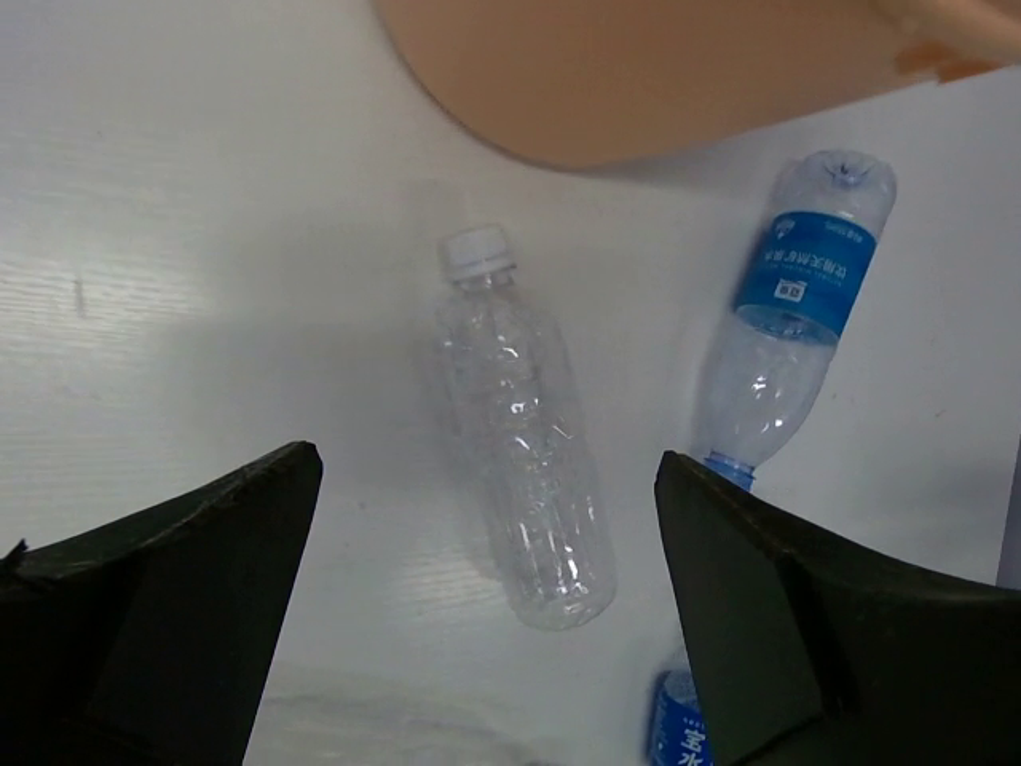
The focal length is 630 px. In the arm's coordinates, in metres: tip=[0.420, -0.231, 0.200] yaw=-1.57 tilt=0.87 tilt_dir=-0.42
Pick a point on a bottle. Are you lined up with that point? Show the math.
Bottle: pixel (508, 379)
Going straight down, the gripper lands at: (340, 385)
Offset right in the image ≈ 0.091 m
Offset up in the image ≈ 0.000 m
Image right, in the arm's axes = (cos(yaw), sin(yaw)) = (cos(-1.57), sin(-1.57)) = (0.001, -1.000)
Image up, in the arm's axes = (-sin(yaw), cos(yaw)) = (1.000, 0.001)
Move = offset right × image right + offset up × image up = 0.091 × (0.001, -1.000) + 0.000 × (1.000, 0.001) = (0.000, -0.091) m
New position = tip + move = (0.420, -0.231) + (0.000, -0.091) = (0.420, -0.322) m
Length of the move = √(0.000² + (-0.091)²) = 0.091 m
Lined up (within 0.02 m)? 0.091 ≥ 0.02, so no
